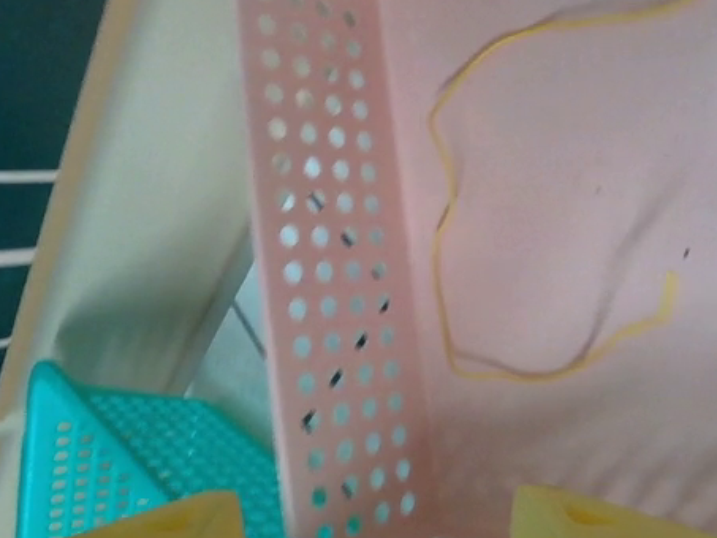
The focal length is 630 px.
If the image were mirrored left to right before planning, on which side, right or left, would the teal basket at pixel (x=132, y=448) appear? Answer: right
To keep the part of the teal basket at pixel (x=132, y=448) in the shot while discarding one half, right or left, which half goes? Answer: right
